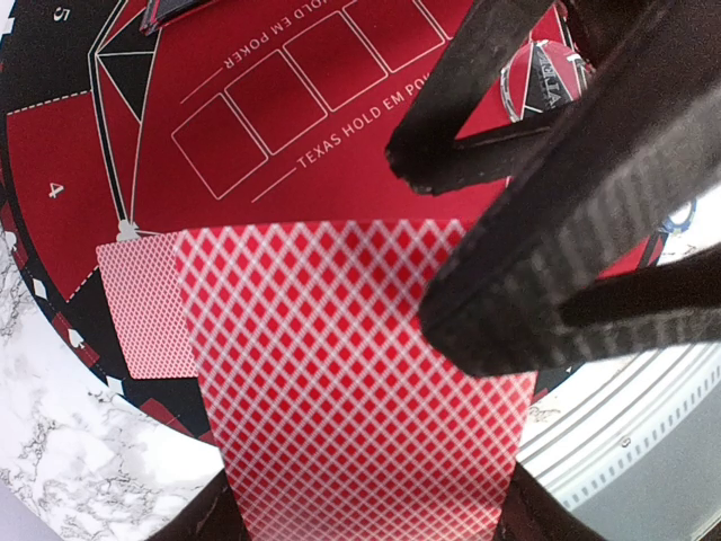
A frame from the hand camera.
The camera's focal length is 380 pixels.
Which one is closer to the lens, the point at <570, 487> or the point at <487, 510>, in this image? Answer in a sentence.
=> Comparing the point at <570, 487> with the point at <487, 510>, the nearer to the camera is the point at <487, 510>.
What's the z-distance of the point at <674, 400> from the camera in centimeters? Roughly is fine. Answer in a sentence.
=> Looking through the camera, the point at <674, 400> is about 26 centimetres away.
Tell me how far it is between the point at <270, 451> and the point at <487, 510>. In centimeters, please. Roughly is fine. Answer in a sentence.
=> A string stretched from the point at <270, 451> to the point at <487, 510> would measure 5 centimetres.
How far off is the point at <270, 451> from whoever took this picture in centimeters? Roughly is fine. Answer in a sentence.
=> The estimated depth of the point at <270, 451> from the camera is 7 centimetres.
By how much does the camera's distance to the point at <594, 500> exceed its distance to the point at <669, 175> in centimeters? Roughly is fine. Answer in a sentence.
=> The front-to-back separation from the point at <669, 175> back to the point at <594, 500> is 26 centimetres.
